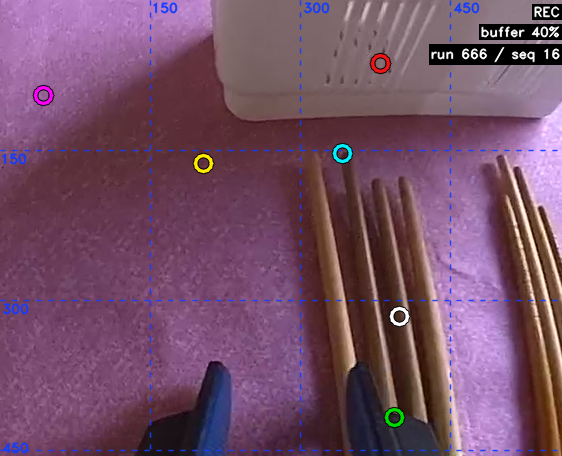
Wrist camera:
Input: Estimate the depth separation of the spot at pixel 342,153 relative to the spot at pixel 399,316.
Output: Around 22mm.
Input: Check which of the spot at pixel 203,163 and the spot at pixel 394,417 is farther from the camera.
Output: The spot at pixel 203,163.
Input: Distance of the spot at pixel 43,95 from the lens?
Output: Around 161mm.
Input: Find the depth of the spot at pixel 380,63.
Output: Around 139mm.
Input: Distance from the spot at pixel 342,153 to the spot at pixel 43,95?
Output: Around 106mm.
